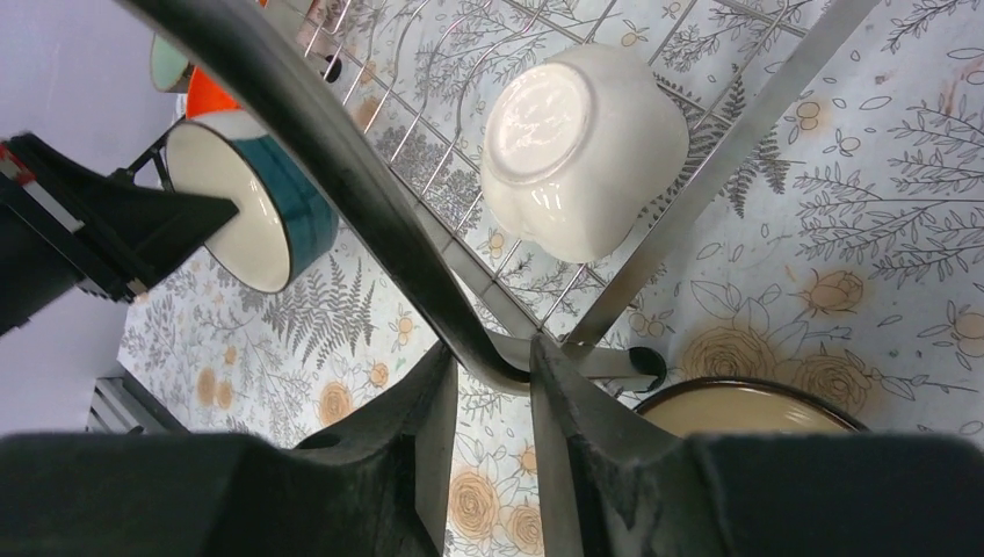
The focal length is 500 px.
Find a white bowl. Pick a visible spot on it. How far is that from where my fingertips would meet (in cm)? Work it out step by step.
Where the fingertips would meet: pixel (494, 346), depth ≈ 14.9 cm
White bowl: pixel (585, 145), depth ≈ 19.2 cm
Forward = object depth - fingertip depth = 19.2 - 14.9 = 4.3 cm
Right of the fingertips ≈ 3.5 cm
Down from the fingertips ≈ -7.1 cm
Total distance = √(forward² + right² + down²) = √(4.3² + 3.5² + (-7.1)²) = 9.0 cm
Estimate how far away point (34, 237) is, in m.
0.26
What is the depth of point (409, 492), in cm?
6.8
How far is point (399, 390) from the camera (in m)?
0.10
